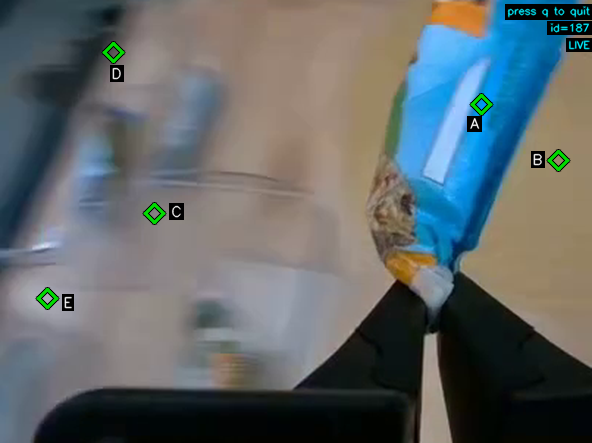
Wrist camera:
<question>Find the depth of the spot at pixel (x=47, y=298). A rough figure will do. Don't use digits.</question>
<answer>forty-four centimetres</answer>
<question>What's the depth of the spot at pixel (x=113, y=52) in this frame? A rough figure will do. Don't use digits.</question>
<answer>sixty centimetres</answer>
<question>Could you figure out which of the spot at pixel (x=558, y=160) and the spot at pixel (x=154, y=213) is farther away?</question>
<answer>the spot at pixel (x=154, y=213)</answer>
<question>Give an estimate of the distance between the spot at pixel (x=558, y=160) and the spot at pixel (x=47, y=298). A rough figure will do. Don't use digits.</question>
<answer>forty-three centimetres</answer>
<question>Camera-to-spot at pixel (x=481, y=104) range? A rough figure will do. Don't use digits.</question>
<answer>ten centimetres</answer>
